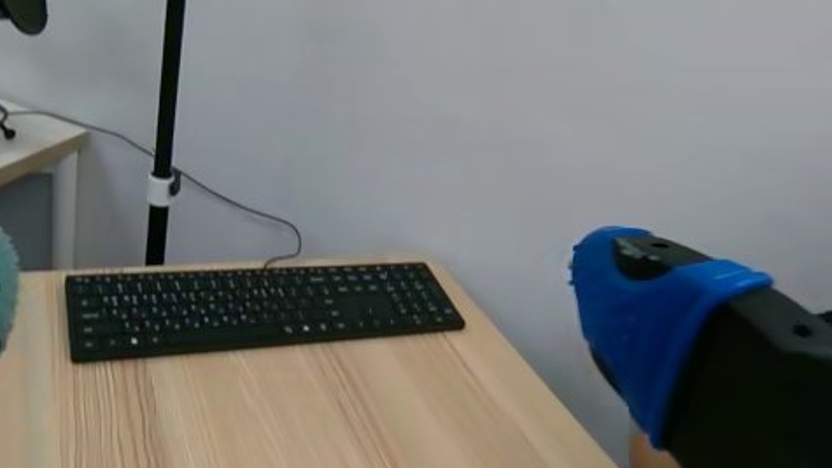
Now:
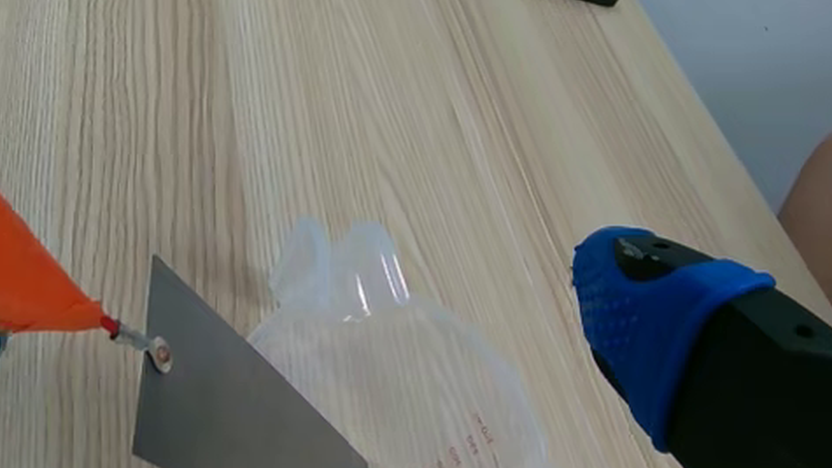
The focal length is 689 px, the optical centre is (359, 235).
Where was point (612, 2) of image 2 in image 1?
[462, 326]
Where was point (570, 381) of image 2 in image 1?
out of view
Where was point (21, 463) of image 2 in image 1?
out of view
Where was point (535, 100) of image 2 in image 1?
[411, 437]
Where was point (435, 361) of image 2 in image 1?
out of view
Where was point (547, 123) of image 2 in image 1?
[423, 454]
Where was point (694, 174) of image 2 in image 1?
[548, 455]
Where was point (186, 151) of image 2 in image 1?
out of view
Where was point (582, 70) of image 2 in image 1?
[445, 395]
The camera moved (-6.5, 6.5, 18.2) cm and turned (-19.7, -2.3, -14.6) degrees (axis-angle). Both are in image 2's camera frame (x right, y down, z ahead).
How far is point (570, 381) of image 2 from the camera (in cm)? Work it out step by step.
In image 1: out of view, so can't triangulate
Depth by eye ≈ 32.9 cm
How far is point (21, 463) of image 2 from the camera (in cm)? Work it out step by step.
In image 1: out of view, so can't triangulate
Depth by eye ≈ 22.1 cm
